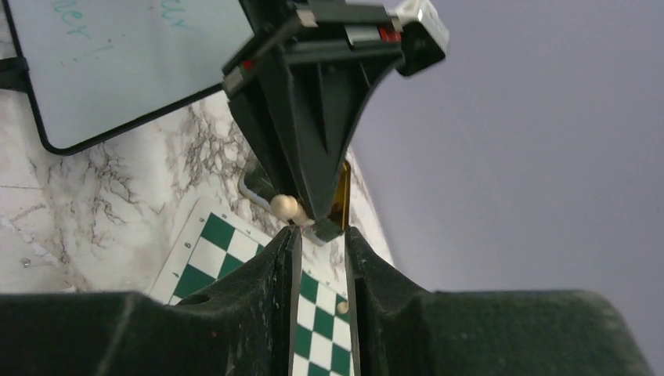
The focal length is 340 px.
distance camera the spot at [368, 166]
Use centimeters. 77.9 cm
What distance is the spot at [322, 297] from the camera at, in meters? 0.483 m
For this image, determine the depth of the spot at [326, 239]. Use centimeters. 52.3 cm
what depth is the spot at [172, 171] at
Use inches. 15.7 in
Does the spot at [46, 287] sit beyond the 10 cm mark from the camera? yes
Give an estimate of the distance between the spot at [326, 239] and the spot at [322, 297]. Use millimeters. 87 mm
